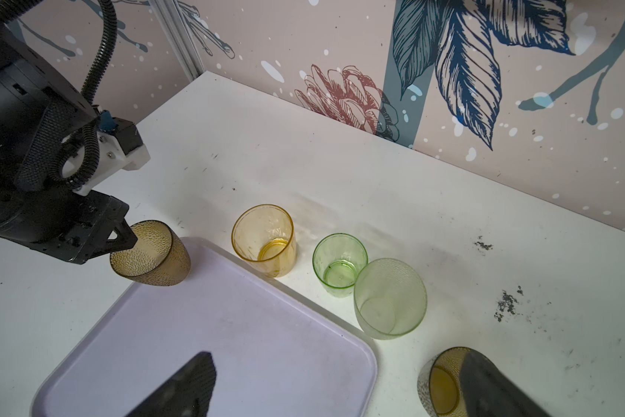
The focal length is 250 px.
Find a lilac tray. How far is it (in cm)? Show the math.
Location: (252, 349)
Edges: (79, 344), (366, 344)
Span in pixels = 366 - 79 = 287 px
True span: about 40.2 cm
Distance = focal length * true span / span in pixels = 250 * 40.2 / 287 = 35.0 cm
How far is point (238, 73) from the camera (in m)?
0.656
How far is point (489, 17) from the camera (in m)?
0.344
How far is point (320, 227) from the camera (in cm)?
44.5
